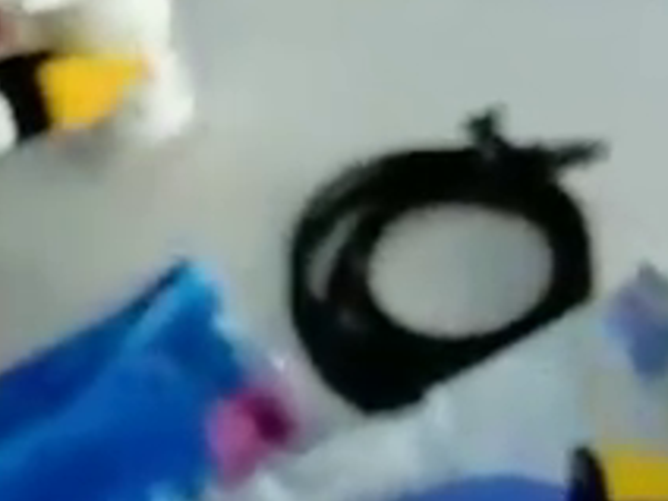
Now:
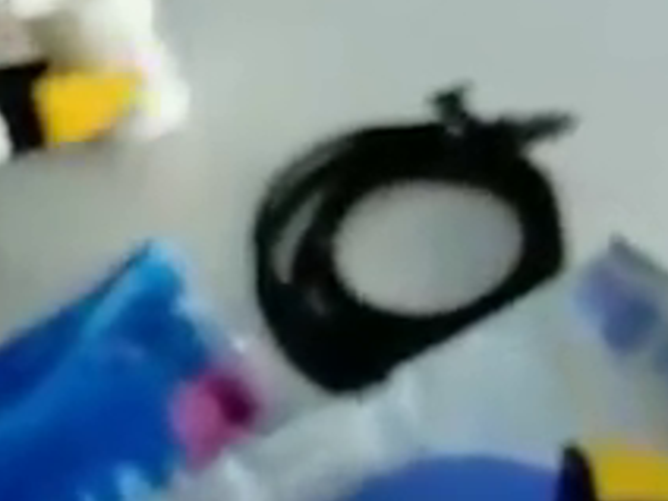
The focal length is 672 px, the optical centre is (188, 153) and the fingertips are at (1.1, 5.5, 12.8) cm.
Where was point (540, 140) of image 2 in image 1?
[572, 167]
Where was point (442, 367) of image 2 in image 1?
[475, 389]
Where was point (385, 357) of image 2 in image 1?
[421, 378]
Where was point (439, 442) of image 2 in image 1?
[471, 463]
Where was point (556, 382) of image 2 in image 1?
[585, 405]
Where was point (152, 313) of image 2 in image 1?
[190, 331]
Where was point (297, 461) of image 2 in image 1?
[332, 480]
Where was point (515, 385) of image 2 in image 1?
[545, 408]
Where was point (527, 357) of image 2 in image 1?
[558, 380]
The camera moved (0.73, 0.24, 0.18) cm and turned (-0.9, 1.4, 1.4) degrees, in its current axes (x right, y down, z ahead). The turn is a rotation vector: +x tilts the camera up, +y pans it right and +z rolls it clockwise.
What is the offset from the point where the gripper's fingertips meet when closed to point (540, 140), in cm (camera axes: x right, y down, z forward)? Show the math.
Same point in image 1: (572, 167)
Lens distortion: too large to triangulate
Depth by eye ≈ 20.6 cm
Right of the camera ≈ 12.0 cm
Down from the camera ≈ -0.4 cm
From the fingertips = (right, down, depth) − fingertips = (12.0, -0.4, 20.6) − (1.1, 5.5, 12.8) = (10.9, -5.9, 7.8) cm
Between the fingers? no
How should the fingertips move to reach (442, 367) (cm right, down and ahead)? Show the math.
Same point in image 1: (475, 389)
Lens distortion: too large to triangulate
Depth by eye ≈ 15.7 cm
Right of the camera ≈ 6.5 cm
Down from the camera ≈ 5.5 cm
From the fingertips = (right, down, depth) − fingertips = (6.5, 5.5, 15.7) − (1.1, 5.5, 12.8) = (5.4, 0.0, 2.9) cm
Between the fingers? no
